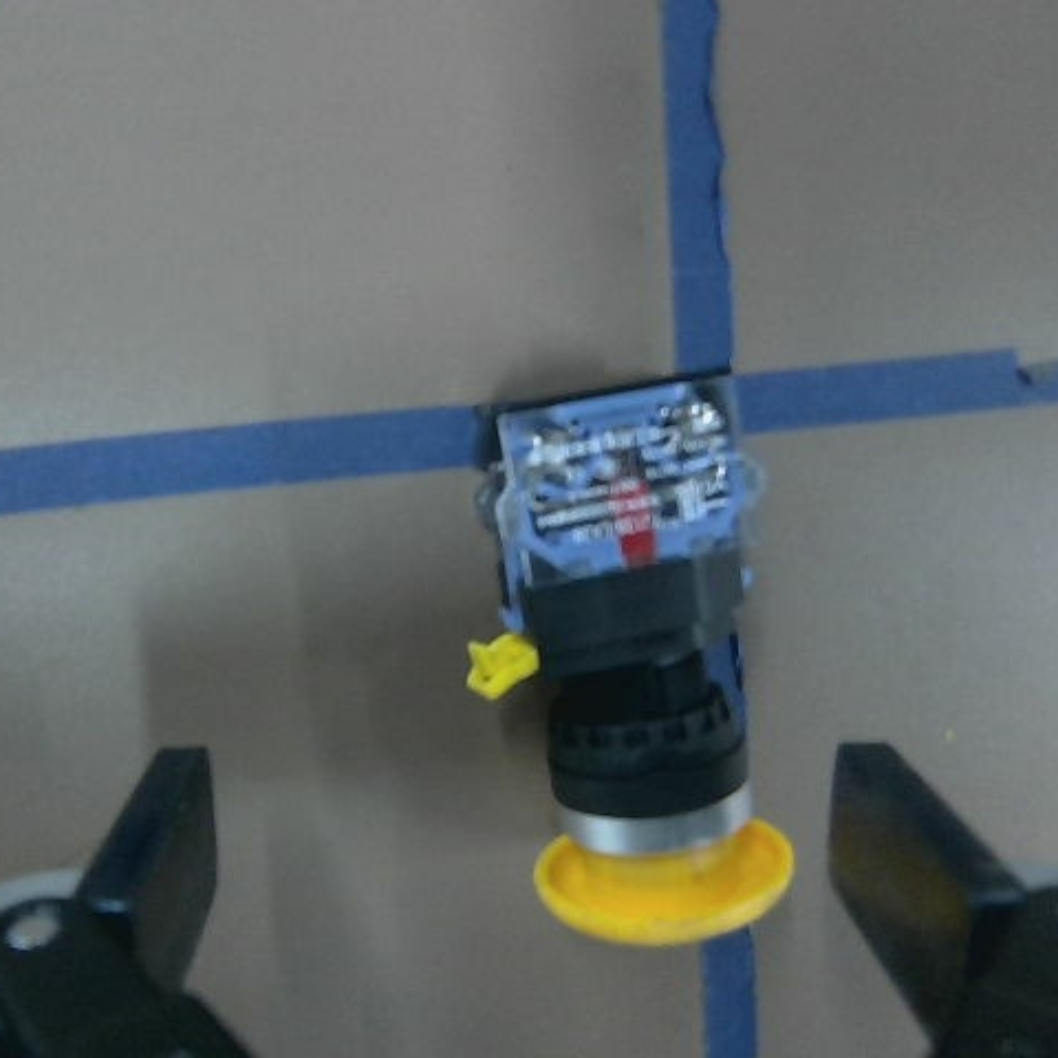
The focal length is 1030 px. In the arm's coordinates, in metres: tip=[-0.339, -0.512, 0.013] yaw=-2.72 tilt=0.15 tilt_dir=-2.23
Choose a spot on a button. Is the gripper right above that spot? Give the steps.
Button: pixel (627, 640)
Going straight down, the gripper lands at: (504, 745)
Offset right in the picture: about 0.013 m
Offset up in the picture: about 0.024 m
Picture right, in the arm's axes = (cos(yaw), sin(yaw)) = (cos(-2.72), sin(-2.72)) = (-0.912, -0.409)
Picture up, in the arm's axes = (-sin(yaw), cos(yaw)) = (0.409, -0.912)
Move = offset right * picture right + offset up * picture up = 0.013 * (-0.912, -0.409) + 0.024 * (0.409, -0.912) = (-0.002, -0.027) m
New position = tip + move = (-0.339, -0.512) + (-0.002, -0.027) = (-0.341, -0.539) m
Distance to move = sqrt((-0.002)^2 + (-0.027)^2) = 0.027 m
Lined up (within 0.02 m)? 0.027 >= 0.02, so no
